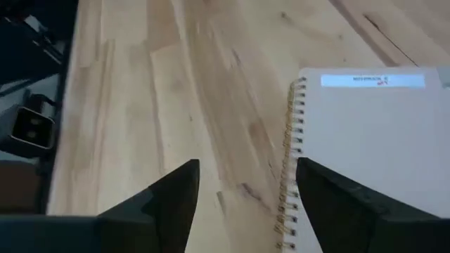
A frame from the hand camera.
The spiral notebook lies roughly 13.3cm from the fingertips.
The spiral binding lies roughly 8.5cm from the fingertips.
